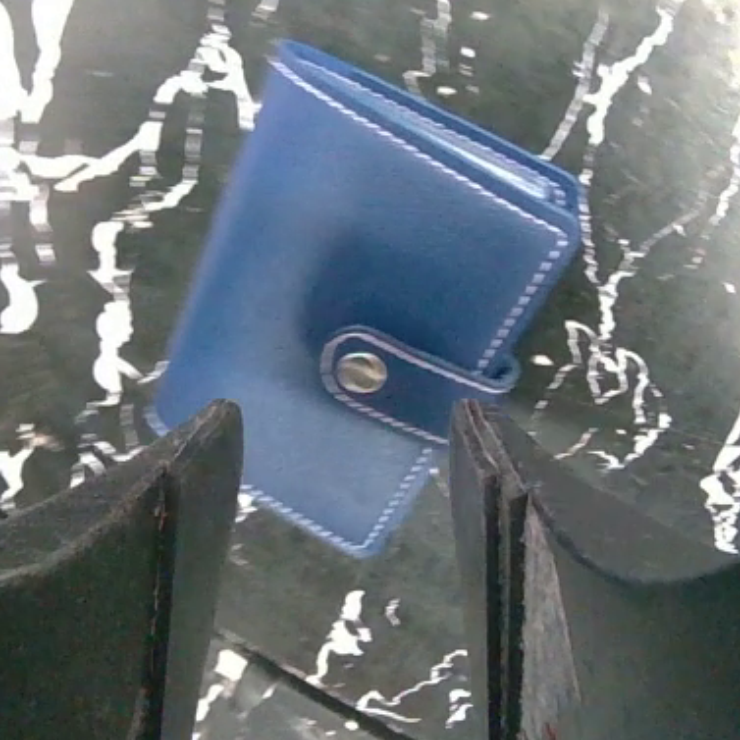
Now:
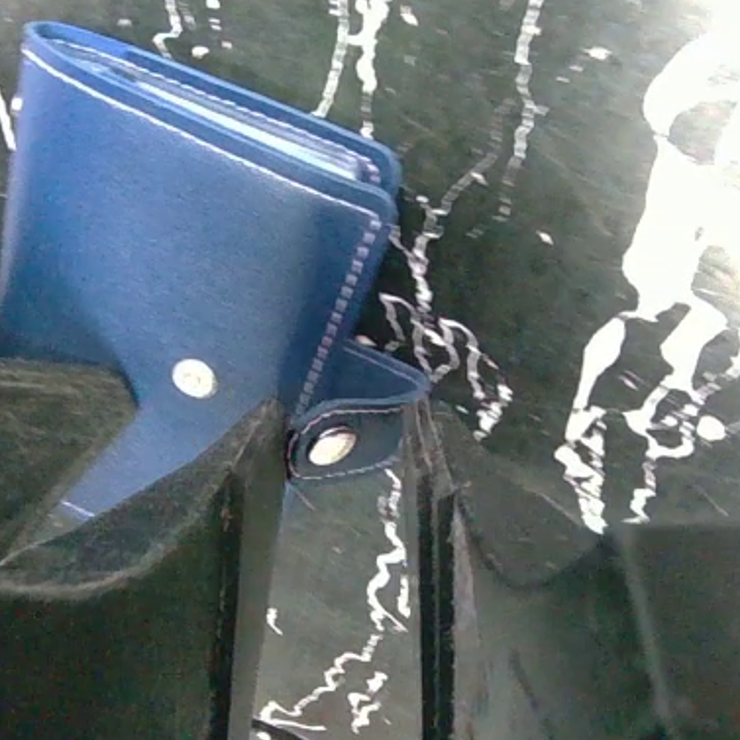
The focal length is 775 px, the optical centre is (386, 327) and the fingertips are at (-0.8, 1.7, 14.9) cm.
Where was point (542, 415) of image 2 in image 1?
[695, 445]
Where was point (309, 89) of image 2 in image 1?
[538, 134]
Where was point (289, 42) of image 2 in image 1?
[530, 93]
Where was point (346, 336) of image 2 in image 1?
[514, 342]
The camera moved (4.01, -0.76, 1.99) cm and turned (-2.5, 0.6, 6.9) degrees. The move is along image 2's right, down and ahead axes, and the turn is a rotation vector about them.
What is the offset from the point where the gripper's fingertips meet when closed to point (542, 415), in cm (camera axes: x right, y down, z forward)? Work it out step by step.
Match in image 1: (695, 445)
Lens distortion: small
Corrected for the turn = (695, 445) rotated by (2.5, -0.6, -6.9) degrees = (694, 373)
Shift in x = 694 - 542 = 152 px
Pixels from centre = 694 - 386 = 308 px
Depth = (focal length * move right - pixels from centre * move ahead) / shift = (775 * 4.01 - 308 * 1.99) / 152 = (3107.75 - 612.92) / 152 = 2494.83 / 152 = 16.4 cm
Right of the camera = (x - centre x) * depth / focal length = (542 - 386) * 16.4 / 775 = 3.3 cm
Down from the camera = (y - centre y) * depth / focal length = (415 - 327) * 16.4 / 775 = 1.9 cm
From the fingertips = (right, down, depth) - fingertips = (3.3, 1.9, 16.4) - (-0.8, 1.7, 14.9) = (4.1, 0.2, 1.5) cm
Is that point where the fingertips would close? maybe
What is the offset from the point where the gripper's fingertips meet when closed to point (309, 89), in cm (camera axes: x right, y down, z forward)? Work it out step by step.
Match in image 1: (538, 134)
Lens distortion: small
Corrected for the turn = (538, 134) rotated by (2.5, -0.6, -6.9) degrees = (505, 81)
Shift in x = 505 - 309 = 196 px
Pixels from centre = 505 - 386 = 119 px
Depth = (focal length * move right - pixels from centre * move ahead) / shift = (775 * 4.01 - 119 * 1.99) / 196 = (3107.75 - 236.81) / 196 = 2870.94 / 196 = 14.6 cm
Right of the camera = (x - centre x) * depth / focal length = (309 - 386) * 14.6 / 775 = -1.5 cm
Down from the camera = (y - centre y) * depth / focal length = (89 - 327) * 14.6 / 775 = -4.5 cm
From the fingertips = (right, down, depth) - fingertips = (-1.5, -4.5, 14.6) - (-0.8, 1.7, 14.9) = (-0.7, -6.2, -0.3) cm
Is that point where the fingertips would close? no
